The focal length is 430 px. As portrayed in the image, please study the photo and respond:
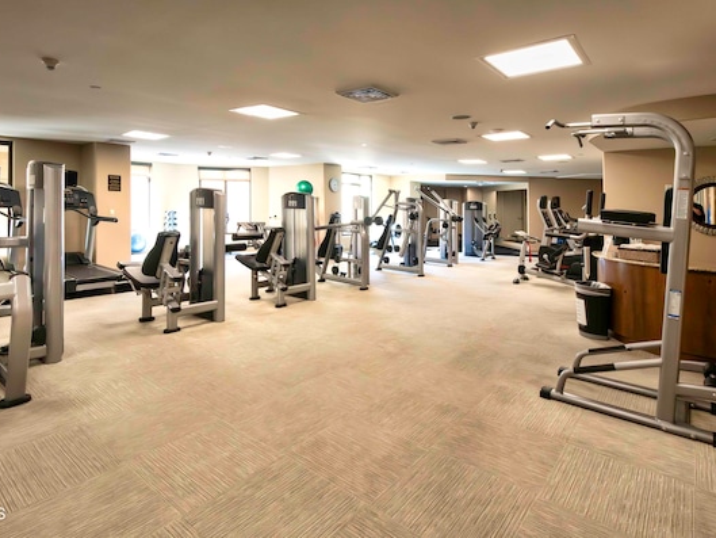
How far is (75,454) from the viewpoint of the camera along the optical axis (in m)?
2.16

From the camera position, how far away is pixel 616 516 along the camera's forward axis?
179 cm

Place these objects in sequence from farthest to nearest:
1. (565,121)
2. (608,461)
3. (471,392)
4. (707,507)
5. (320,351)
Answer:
(565,121), (320,351), (471,392), (608,461), (707,507)

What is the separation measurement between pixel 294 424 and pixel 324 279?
513 cm

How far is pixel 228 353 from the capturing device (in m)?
3.75

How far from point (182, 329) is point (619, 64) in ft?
15.0

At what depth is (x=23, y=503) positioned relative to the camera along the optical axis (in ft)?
5.87

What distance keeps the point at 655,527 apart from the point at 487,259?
1033cm

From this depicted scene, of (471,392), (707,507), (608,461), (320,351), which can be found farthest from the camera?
(320,351)

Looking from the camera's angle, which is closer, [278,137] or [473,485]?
[473,485]

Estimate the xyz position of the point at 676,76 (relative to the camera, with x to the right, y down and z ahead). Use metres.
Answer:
(2.67, -1.62, 3.71)

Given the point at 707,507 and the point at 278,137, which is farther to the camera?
the point at 278,137

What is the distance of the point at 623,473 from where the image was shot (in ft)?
6.87

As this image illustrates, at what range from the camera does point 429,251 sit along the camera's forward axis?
43.1 ft

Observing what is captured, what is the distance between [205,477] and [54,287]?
2281mm

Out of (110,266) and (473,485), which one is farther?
(110,266)

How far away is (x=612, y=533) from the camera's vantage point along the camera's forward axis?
170 cm

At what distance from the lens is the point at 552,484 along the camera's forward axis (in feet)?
6.55

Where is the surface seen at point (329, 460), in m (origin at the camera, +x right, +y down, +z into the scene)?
(-0.14, 0.95, 2.16)

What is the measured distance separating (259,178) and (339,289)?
628 cm

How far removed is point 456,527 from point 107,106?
17.7 ft

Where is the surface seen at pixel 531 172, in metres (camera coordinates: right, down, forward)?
(5.07, -2.81, 12.82)

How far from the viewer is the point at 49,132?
21.5 feet
